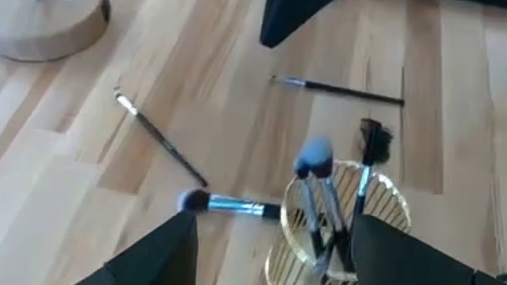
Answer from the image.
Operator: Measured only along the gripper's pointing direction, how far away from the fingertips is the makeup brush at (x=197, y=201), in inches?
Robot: 9.2 in.
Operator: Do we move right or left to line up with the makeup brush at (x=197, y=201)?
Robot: Left.
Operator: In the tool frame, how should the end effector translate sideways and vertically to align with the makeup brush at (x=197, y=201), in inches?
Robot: 2.0 in left, then 4.0 in down.
